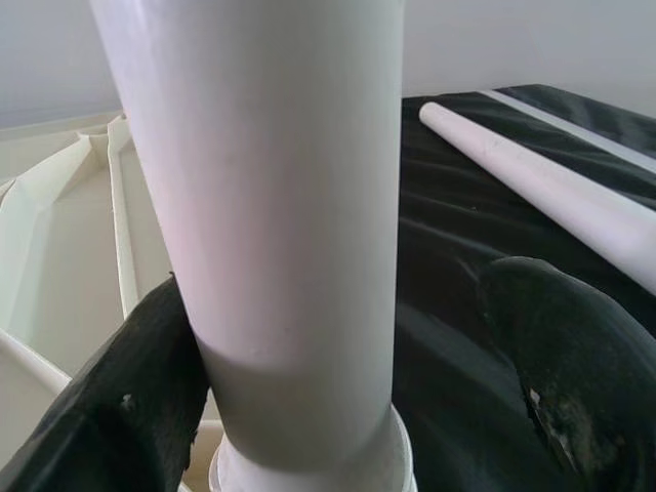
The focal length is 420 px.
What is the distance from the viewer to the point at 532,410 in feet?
0.26

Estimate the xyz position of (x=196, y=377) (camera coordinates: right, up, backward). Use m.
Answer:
(-0.023, -0.023, -0.072)

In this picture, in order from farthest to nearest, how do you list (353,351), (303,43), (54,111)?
1. (54,111)
2. (353,351)
3. (303,43)

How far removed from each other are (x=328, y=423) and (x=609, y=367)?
46 millimetres

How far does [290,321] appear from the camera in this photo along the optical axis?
60 mm

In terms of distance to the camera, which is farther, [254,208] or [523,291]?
[523,291]

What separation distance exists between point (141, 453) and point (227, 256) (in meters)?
0.03

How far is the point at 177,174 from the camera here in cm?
5.6

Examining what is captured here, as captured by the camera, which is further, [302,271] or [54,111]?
[54,111]

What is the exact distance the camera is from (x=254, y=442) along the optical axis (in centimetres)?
7.6

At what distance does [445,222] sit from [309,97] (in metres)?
0.30

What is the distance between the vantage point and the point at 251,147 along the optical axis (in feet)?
0.17

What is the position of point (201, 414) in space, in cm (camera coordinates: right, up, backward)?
(-2.3, -3.1, -7.4)

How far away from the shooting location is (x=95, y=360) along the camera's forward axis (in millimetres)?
63

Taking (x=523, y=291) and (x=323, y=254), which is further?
(x=523, y=291)

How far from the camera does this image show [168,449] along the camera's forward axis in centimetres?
6.4

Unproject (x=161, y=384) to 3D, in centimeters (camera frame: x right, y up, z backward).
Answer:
(-2.6, -2.2, -6.4)

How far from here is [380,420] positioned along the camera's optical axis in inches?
3.18

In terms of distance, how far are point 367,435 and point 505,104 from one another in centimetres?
55.3

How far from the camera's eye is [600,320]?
0.220 feet

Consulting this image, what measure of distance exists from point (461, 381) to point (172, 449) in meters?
0.17

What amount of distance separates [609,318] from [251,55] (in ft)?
0.22

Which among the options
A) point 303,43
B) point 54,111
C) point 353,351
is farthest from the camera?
point 54,111
